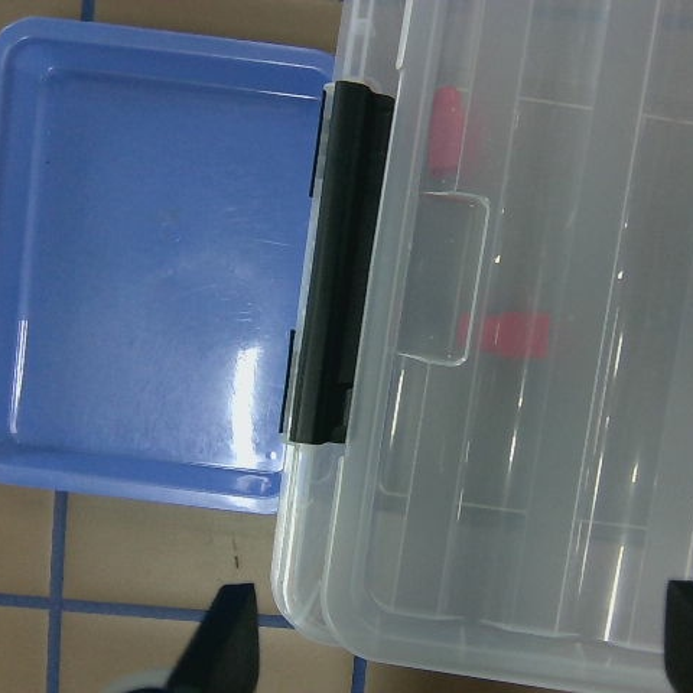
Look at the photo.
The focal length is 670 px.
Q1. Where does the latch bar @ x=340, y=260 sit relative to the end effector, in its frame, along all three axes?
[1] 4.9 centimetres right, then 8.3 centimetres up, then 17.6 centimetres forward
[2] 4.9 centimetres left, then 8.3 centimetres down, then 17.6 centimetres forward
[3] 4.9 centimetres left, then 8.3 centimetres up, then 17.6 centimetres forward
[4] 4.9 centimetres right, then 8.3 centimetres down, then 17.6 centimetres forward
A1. 3

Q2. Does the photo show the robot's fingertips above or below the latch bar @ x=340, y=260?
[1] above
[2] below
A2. 2

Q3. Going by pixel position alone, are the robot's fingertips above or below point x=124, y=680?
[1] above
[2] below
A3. 1

